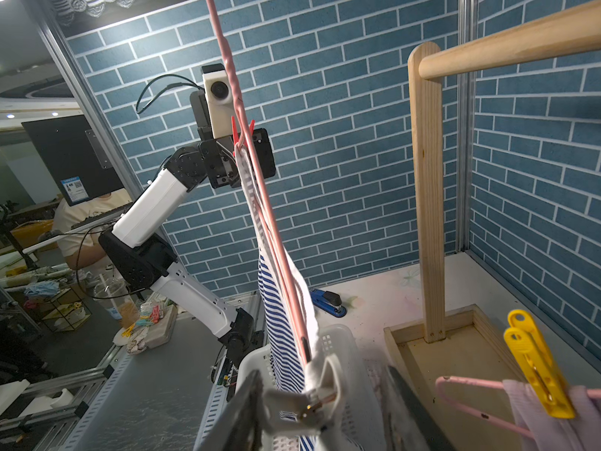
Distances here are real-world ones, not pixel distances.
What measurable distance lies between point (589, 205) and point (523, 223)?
0.553 ft

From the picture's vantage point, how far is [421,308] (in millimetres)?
701

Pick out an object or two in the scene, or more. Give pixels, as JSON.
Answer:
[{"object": "grey clothespin", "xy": [292, 406]}]

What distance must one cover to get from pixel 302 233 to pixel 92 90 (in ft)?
2.245

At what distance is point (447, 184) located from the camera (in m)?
0.834

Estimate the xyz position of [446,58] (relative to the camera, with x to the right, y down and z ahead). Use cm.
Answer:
(18.0, -19.1, 30.7)

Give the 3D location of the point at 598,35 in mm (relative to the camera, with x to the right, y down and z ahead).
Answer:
(191, -113, 154)

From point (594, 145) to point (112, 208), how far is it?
131.2cm

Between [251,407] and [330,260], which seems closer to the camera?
[251,407]

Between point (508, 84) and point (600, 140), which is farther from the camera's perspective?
point (508, 84)

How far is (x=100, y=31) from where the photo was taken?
663 millimetres

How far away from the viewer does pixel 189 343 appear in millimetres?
827

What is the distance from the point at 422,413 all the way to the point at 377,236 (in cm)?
87.2

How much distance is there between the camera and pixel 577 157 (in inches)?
17.92

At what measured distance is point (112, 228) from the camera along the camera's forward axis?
1.667 feet

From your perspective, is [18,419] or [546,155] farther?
[18,419]

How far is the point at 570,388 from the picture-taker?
13.2 cm

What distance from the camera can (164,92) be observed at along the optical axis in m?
0.715
